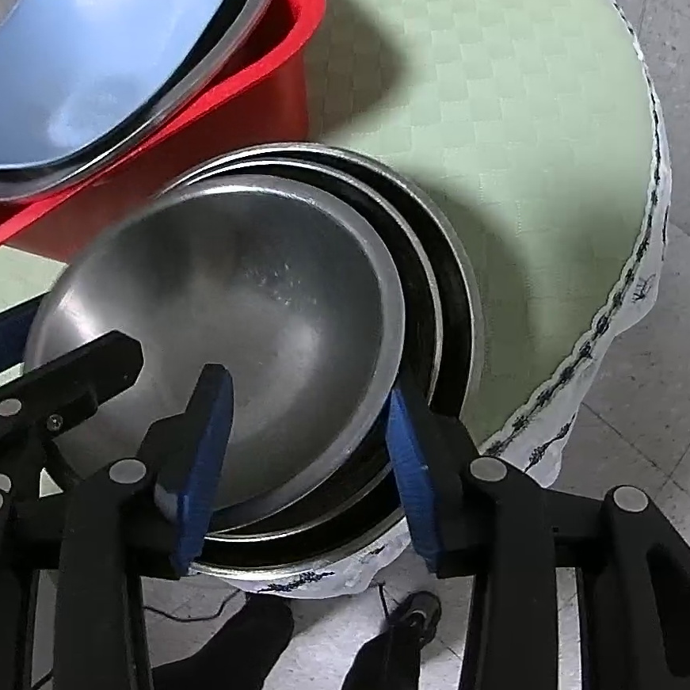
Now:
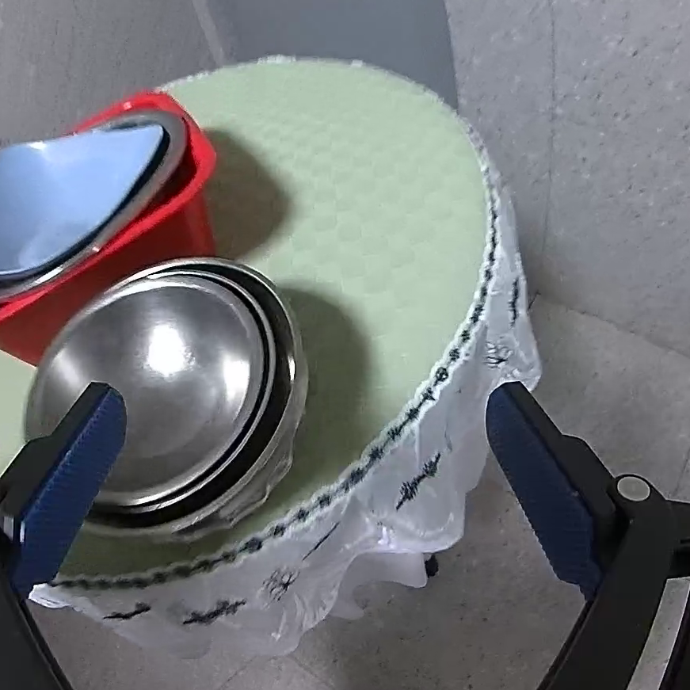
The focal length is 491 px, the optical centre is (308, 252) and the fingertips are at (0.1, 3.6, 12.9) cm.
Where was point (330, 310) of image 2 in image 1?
[465, 214]
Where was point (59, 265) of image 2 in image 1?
[104, 150]
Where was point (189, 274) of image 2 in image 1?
[283, 170]
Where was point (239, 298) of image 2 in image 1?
[359, 212]
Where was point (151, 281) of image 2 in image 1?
[231, 178]
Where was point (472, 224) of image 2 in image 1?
[636, 126]
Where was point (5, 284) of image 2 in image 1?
[33, 175]
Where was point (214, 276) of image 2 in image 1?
[317, 170]
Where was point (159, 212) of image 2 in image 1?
[242, 76]
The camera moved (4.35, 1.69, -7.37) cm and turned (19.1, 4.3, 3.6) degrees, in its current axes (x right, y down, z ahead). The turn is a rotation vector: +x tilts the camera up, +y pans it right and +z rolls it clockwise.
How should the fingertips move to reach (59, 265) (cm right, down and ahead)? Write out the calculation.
Same point in image 1: (104, 150)
Lens distortion: too large to triangulate
Depth by eye ≈ 24.7 cm
Right of the camera ≈ -13.8 cm
Down from the camera ≈ 0.7 cm
Offset = (right, down, depth) − fingertips = (-13.8, 0.7, 24.7) − (0.1, 3.6, 12.9) = (-13.9, -2.9, 11.8) cm
Would closing now pinch that exact spot? no
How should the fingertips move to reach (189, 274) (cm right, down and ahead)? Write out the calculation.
Same point in image 1: (283, 170)
Lens distortion: small
With the camera's turn undone = (283, 170) rotated by (-19.1, -4.3, -3.6) degrees = (246, 338)
Shift in y = 338 − 274 = 64 px
Pixels from centre = 338 − 252 = 86 px
Depth = (focal length × move down − pixels from centre × move ahead) ÷ shift = (491 × 1.69 − 86 × (-7.37)) ÷ 64 = (829.79 − (-633.82)) ÷ 64 = 1463.61 ÷ 64 = 22.9 cm
Right of the camera = (x − centre x) × depth ÷ focal length = (189 − 308) × 22.9 ÷ 491 = -5.6 cm
Down from the camera = (y − centre y) × depth ÷ focal length = (274 − 252) × 22.9 ÷ 491 = 1.0 cm
Offset = (right, down, depth) − fingertips = (-5.6, 1.0, 22.9) − (0.1, 3.6, 12.9) = (-5.7, -2.6, 10.0) cm
Would closing now pinch that exact spot? no
